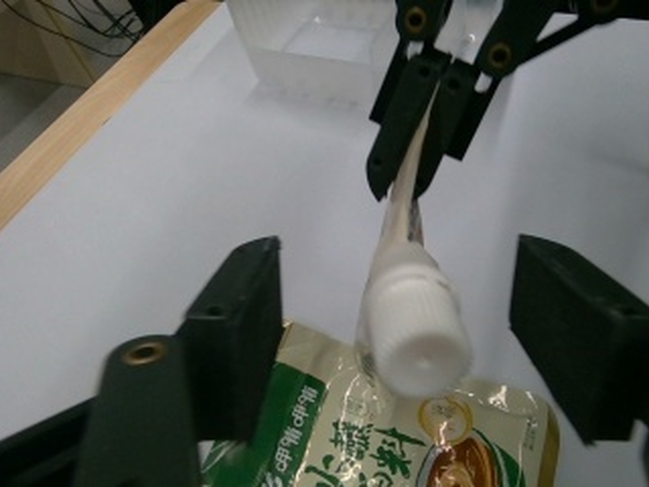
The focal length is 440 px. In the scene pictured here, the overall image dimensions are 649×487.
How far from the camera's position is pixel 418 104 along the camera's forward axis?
110 mm

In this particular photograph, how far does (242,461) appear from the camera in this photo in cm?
23.4

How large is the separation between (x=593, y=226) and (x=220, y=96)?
356 millimetres

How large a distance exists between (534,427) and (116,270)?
0.995ft

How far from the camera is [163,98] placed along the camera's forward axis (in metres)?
0.46

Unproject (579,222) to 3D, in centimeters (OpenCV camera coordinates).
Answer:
(18.3, -1.5, 30.5)

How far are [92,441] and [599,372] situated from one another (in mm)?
71

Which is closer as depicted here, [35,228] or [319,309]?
[319,309]

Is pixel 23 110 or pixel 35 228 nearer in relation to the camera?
pixel 35 228

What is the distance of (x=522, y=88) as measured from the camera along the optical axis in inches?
15.46

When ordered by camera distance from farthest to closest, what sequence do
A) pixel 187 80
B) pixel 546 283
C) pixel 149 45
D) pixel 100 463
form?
pixel 149 45
pixel 187 80
pixel 546 283
pixel 100 463

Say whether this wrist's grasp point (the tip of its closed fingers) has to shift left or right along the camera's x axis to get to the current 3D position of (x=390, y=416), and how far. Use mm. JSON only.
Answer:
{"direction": "right", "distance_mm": 21}

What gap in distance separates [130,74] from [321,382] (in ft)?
1.47

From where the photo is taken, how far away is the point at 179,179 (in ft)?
1.27

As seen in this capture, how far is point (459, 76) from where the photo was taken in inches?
4.15

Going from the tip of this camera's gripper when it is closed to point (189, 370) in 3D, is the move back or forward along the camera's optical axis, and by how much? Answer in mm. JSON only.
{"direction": "back", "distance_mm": 39}

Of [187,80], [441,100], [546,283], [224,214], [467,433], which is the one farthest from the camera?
[187,80]

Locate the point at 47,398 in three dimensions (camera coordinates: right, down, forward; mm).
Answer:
(-177, 100, 292)

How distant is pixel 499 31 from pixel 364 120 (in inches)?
11.79

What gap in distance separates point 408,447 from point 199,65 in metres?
0.43

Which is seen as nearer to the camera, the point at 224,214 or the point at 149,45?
the point at 224,214

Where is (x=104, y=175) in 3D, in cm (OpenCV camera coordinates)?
(-19.6, -6.1, 40.6)

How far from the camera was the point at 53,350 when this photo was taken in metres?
0.31

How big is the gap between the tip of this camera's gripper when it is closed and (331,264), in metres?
0.20

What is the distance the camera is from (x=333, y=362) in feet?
0.90

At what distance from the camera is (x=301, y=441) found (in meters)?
0.25

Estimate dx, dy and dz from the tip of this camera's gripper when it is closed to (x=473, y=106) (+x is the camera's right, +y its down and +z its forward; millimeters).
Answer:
(24, -44, 3)
